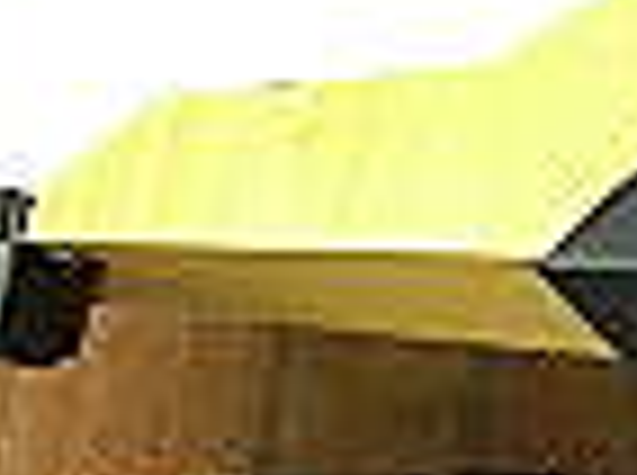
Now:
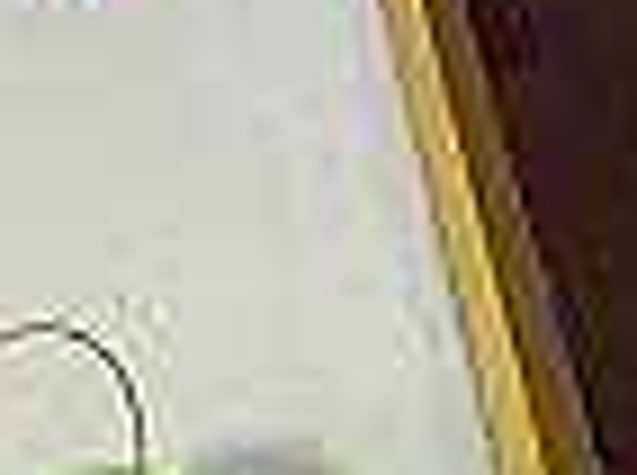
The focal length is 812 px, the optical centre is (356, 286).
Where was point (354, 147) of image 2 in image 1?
out of view
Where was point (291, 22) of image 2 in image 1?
out of view
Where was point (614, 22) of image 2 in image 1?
out of view
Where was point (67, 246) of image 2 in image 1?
out of view
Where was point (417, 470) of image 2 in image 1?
out of view
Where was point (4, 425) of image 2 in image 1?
out of view
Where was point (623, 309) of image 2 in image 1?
out of view
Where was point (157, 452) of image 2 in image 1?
out of view
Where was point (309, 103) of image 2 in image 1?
out of view
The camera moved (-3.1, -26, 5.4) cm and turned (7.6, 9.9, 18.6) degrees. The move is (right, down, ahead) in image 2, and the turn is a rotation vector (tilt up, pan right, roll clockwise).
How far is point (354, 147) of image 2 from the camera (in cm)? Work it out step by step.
Match in image 1: out of view, so can't triangulate
Depth by eye ≈ 30.4 cm
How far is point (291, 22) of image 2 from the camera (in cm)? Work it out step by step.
Match in image 1: out of view, so can't triangulate
Depth by eye ≈ 32.9 cm
